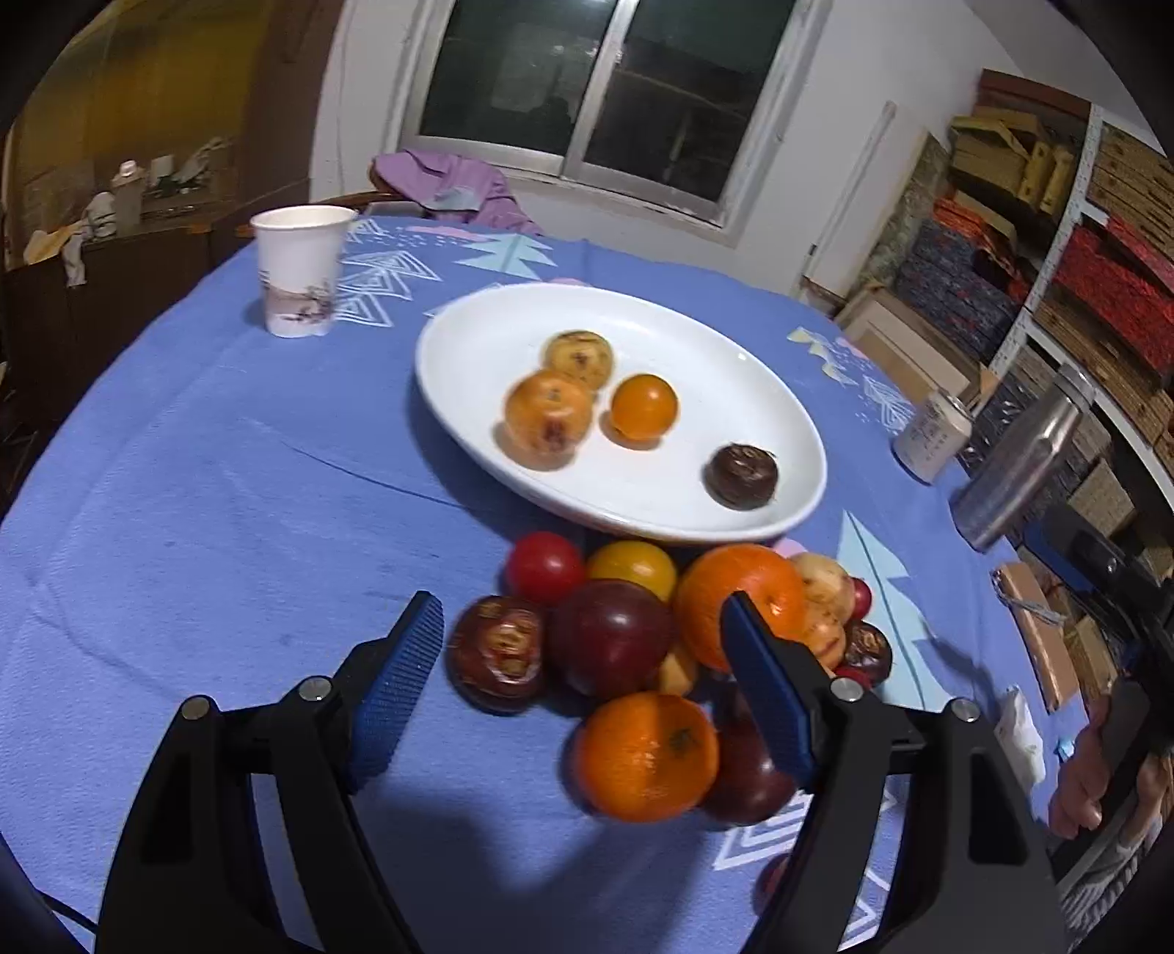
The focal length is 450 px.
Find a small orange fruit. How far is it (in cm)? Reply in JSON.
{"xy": [642, 402], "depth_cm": 24.0}
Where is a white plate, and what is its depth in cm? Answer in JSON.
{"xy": [491, 336], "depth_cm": 29.0}
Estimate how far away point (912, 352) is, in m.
1.10
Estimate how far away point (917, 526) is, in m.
0.31
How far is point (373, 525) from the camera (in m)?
0.18
